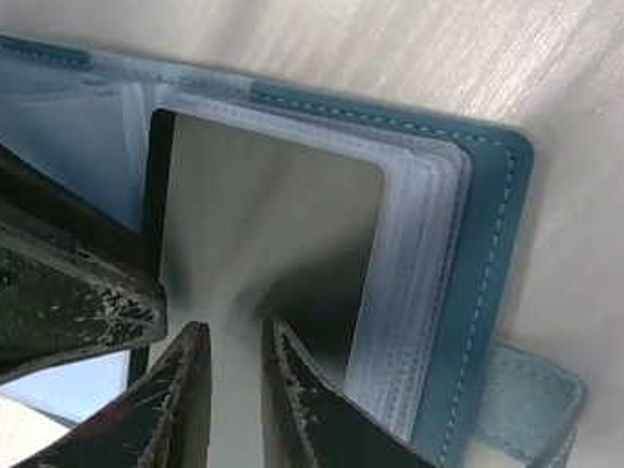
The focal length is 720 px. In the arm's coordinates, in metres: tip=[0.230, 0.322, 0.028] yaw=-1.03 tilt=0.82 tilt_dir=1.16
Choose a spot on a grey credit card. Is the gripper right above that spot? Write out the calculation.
Grey credit card: pixel (261, 222)
Going straight down, the gripper lands at: (256, 325)
Error right in the image ≈ 0.002 m
Error up in the image ≈ 0.023 m
Image right, in the arm's axes = (cos(yaw), sin(yaw)) = (cos(-1.03), sin(-1.03)) = (0.515, -0.857)
Image up, in the arm's axes = (-sin(yaw), cos(yaw)) = (0.857, 0.515)
Move = error right × image right + error up × image up = 0.002 × (0.515, -0.857) + 0.023 × (0.857, 0.515) = (0.021, 0.010) m
Target = tip + move = (0.230, 0.322) + (0.021, 0.010) = (0.251, 0.332) m
Length of the move = √(0.021² + 0.010²) = 0.023 m
Lined up (within 0.02 m)? 0.023 ≥ 0.02, so no
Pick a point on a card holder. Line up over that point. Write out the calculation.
Card holder: pixel (461, 390)
Going straight down, the gripper lands at: (256, 325)
Error right in the image ≈ 0.044 m
Error up in the image ≈ -0.006 m
Image right, in the arm's axes = (cos(yaw), sin(yaw)) = (cos(-1.03), sin(-1.03)) = (0.515, -0.857)
Image up, in the arm's axes = (-sin(yaw), cos(yaw)) = (0.857, 0.515)
Move = error right × image right + error up × image up = 0.044 × (0.515, -0.857) + (-0.006) × (0.857, 0.515) = (0.018, -0.041) m
Target = tip + move = (0.230, 0.322) + (0.018, -0.041) = (0.248, 0.281) m
Length of the move = √(0.018² + (-0.041)²) = 0.045 m
Lined up already (within 0.02 m)? 0.045 ≥ 0.02, so no
